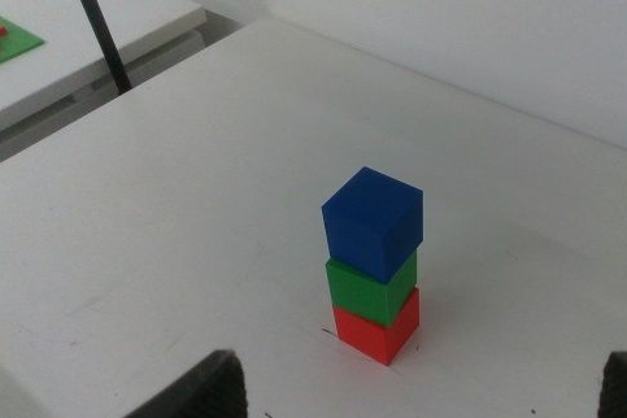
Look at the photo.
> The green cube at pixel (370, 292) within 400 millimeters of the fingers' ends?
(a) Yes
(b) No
a
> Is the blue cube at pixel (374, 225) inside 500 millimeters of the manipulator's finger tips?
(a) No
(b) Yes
b
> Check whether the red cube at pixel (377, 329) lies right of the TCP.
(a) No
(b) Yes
a
